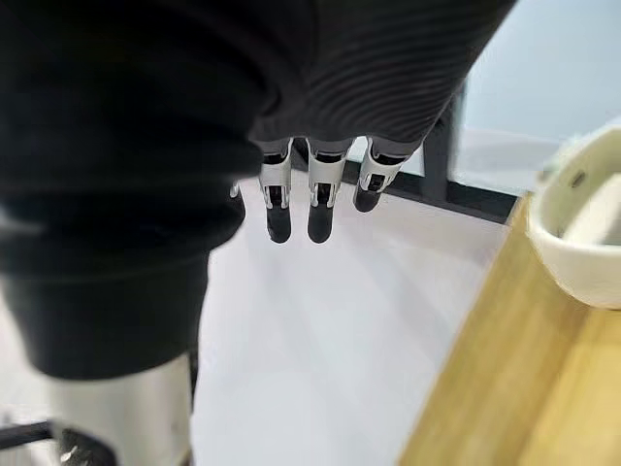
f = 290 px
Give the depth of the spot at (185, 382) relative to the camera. 6.3 centimeters
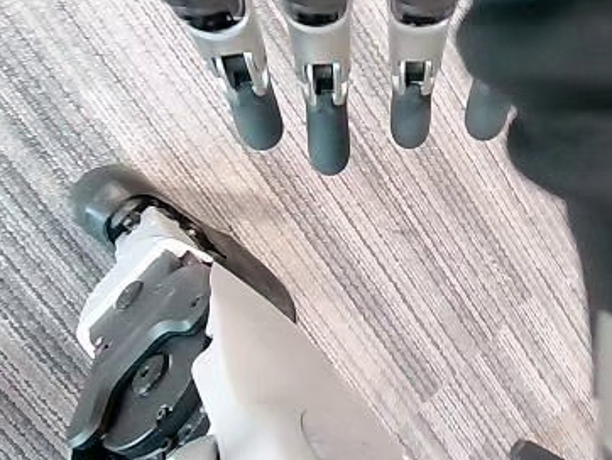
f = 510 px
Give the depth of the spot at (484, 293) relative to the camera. 51.1 centimeters
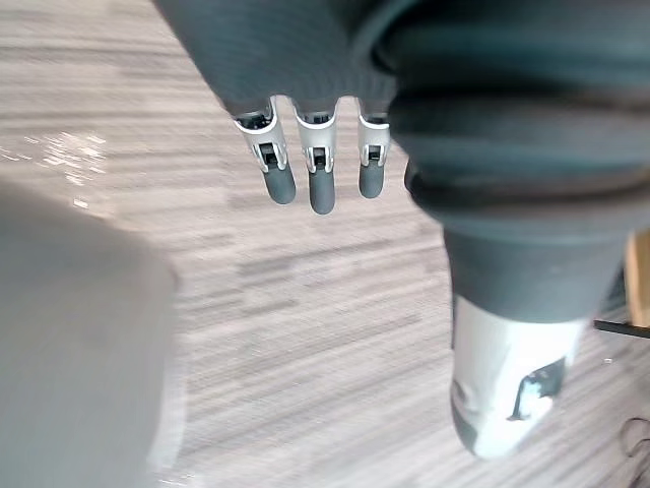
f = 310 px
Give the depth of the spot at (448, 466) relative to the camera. 75.3 centimeters
